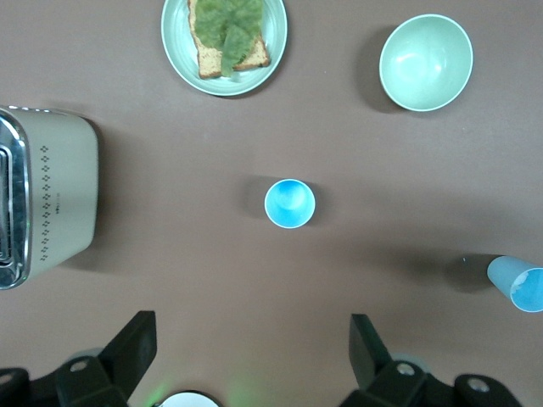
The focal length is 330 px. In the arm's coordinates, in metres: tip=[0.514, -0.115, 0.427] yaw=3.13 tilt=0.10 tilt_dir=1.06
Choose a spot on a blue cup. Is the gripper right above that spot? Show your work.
Blue cup: pixel (289, 201)
Where the gripper would land: (279, 201)
Error right in the picture ≈ 0.019 m
Error up in the picture ≈ -0.002 m
Picture right, in the arm's axes = (cos(yaw), sin(yaw)) = (cos(3.13), sin(3.13)) = (-1.000, 0.012)
Picture up, in the arm's axes = (-sin(yaw), cos(yaw)) = (-0.012, -1.000)
Move = error right · picture right + error up · picture up = 0.019 · (-1.000, 0.012) + (-0.002) · (-0.012, -1.000) = (-0.019, 0.002) m
New position = tip + move = (0.514, -0.115) + (-0.019, 0.002) = (0.495, -0.113) m
Length of the move = √((-0.019)² + 0.002²) = 0.019 m
Lined up (within 0.02 m)? 0.019 < 0.02, so yes
